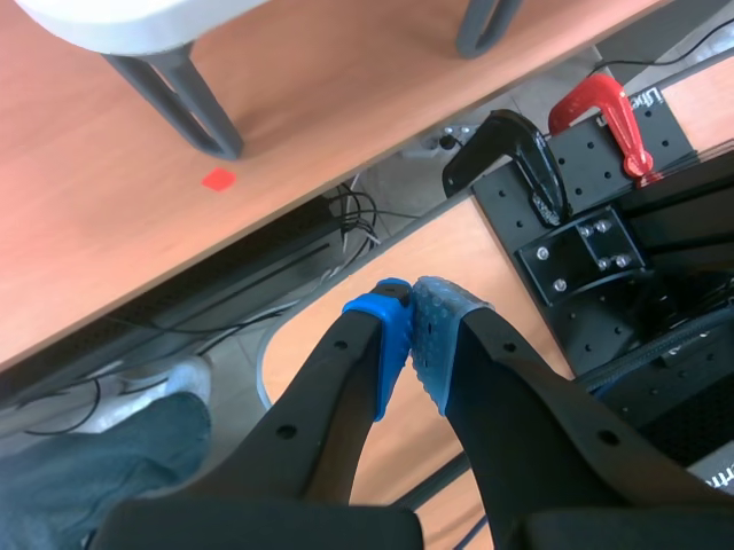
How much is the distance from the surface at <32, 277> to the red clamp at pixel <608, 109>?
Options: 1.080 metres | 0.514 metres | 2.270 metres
0.514 metres
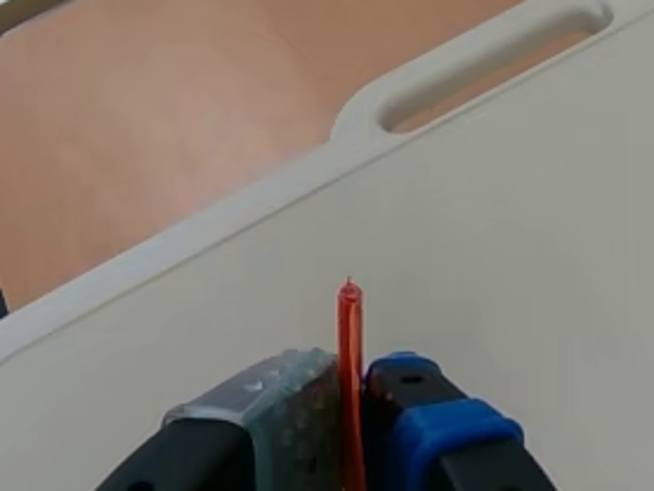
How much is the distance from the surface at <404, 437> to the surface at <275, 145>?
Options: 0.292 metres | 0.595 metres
0.595 metres
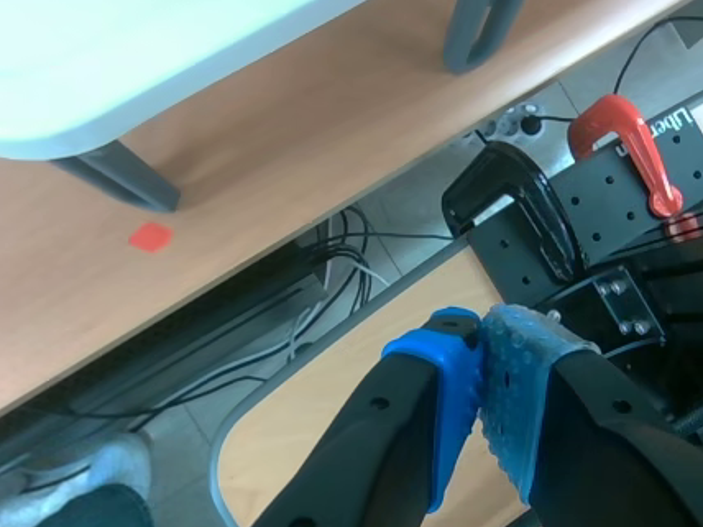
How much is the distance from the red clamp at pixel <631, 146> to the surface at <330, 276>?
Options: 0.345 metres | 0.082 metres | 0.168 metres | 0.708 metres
0.708 metres
